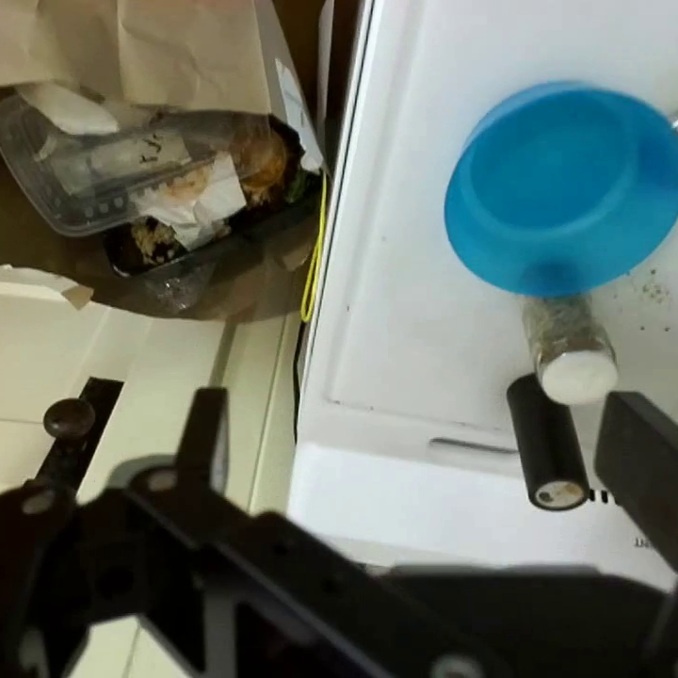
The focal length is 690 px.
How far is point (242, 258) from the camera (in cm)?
71.1
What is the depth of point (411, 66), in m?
0.37
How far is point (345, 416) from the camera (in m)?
0.55
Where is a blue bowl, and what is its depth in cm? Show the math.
Location: (566, 189)
Edge pixels: (461, 157), (670, 227)
Apparent size = sqrt((670 - 461)^2 + (227 - 157)^2) = 220 px
True size ≈ 11.4 cm
Distance from the camera = focal length * true size / apparent size = 690 * 11.4 / 220 = 35.8 cm
